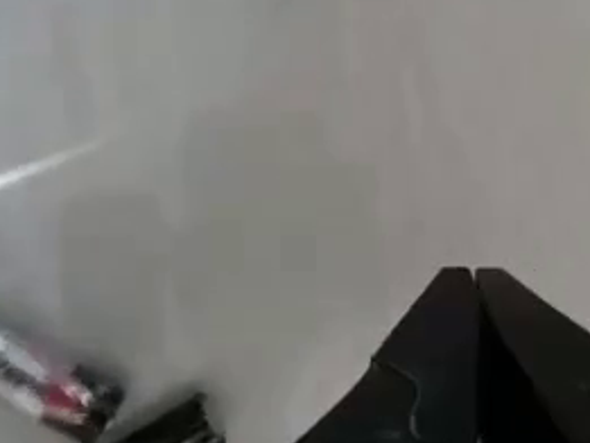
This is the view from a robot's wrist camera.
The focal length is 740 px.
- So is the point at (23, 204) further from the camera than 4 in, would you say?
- Yes.
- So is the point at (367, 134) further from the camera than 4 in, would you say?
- Yes.
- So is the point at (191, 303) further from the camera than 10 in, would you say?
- No.
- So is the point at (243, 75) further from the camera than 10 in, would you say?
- No.
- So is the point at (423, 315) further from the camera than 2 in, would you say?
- Yes.
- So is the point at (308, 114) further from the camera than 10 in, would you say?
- No.
